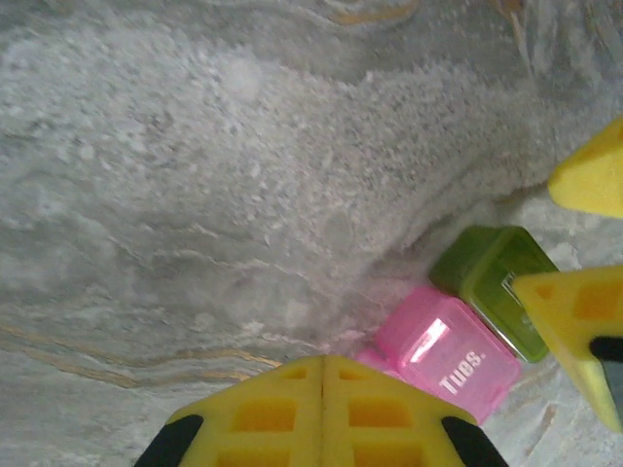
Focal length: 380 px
Operator: Which one is deeper in the image, the spot at [509, 418] or the spot at [568, 167]?
Robot: spot at [509, 418]
Operator: Determine whether the spot at [368, 377] is positioned farther from the camera than the marble-look desk at [195, 195].
Robot: No
Operator: Compute the depth of the spot at [373, 390] in camera coordinates. Report lengths in inches. Round it. Digits only.
Robot: 3
Operator: From where this photo was taken, how far away is the spot at [158, 209], in inches? Round it. Digits only.
Robot: 4
Operator: Find the distance between the spot at [482, 312] and the camera. Report lengths in inches. Round it. Digits only.
Robot: 4
Operator: depth from camera for the spot at [505, 82]
Report lengths in inches. Round it. Digits only.
Robot: 5
